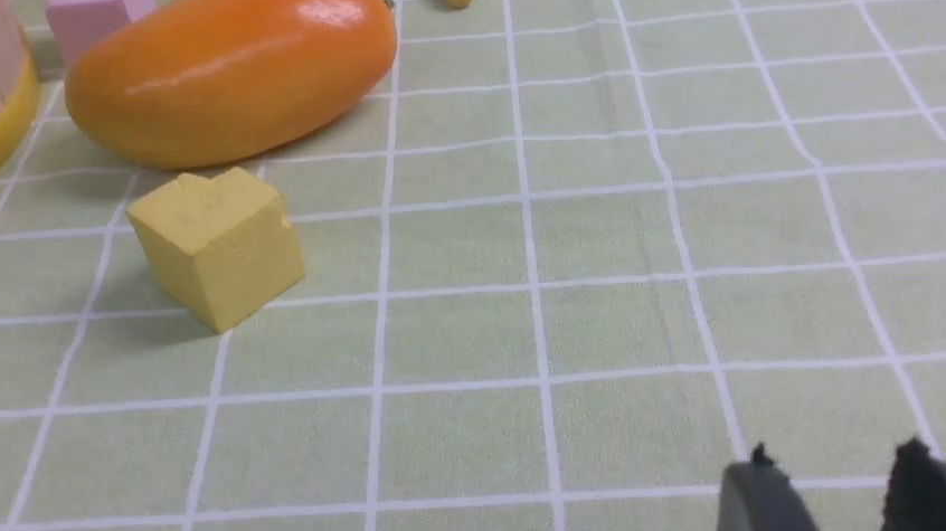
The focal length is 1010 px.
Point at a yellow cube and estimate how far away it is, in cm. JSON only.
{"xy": [217, 246], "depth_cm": 30.5}
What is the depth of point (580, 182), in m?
0.357
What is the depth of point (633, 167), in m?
0.360
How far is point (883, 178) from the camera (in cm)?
34.3
